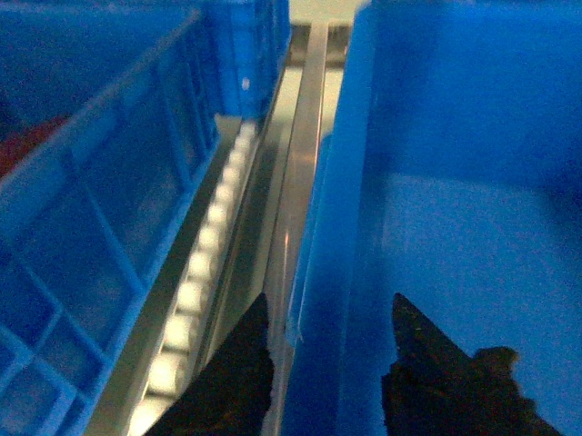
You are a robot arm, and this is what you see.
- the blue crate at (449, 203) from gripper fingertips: 11.1 in
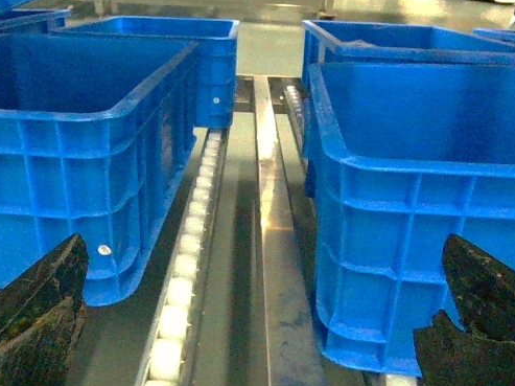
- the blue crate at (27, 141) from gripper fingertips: 9.2 in
